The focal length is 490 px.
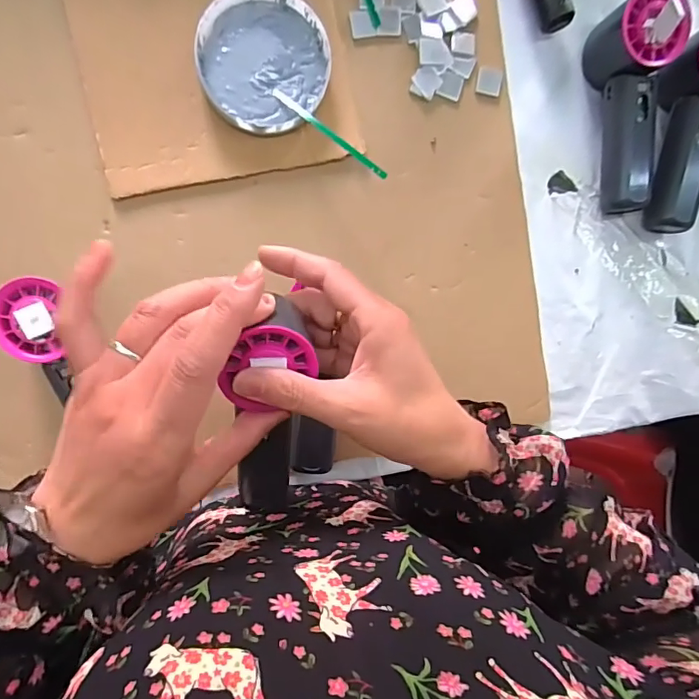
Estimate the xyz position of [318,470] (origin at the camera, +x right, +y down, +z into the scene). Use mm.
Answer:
(-27, 99, 377)

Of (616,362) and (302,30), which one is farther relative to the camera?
(616,362)

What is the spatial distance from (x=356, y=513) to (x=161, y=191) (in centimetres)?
28.9

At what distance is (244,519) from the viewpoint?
31.9cm

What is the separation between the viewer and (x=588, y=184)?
0.476 metres

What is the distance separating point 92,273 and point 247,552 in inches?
6.45

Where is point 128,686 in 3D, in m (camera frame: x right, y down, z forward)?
(-0.087, 0.134, 0.170)

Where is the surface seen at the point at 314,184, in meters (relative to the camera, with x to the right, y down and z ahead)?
(-0.032, -0.128, 0.416)

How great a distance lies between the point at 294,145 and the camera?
414 mm

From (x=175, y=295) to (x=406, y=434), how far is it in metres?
0.138

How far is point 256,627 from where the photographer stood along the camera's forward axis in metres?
0.191

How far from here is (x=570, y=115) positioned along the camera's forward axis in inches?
18.68

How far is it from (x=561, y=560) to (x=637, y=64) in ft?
1.256

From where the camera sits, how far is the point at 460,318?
0.444m

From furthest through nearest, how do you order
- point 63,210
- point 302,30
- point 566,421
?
point 566,421, point 302,30, point 63,210

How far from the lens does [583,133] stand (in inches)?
18.66

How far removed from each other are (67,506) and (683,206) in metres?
0.520

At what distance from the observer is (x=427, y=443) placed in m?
0.265

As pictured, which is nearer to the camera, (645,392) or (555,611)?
(555,611)

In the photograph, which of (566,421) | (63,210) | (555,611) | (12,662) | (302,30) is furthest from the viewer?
(566,421)

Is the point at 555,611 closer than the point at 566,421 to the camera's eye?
Yes

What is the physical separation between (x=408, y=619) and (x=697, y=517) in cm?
72.5

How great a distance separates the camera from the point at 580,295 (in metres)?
0.470
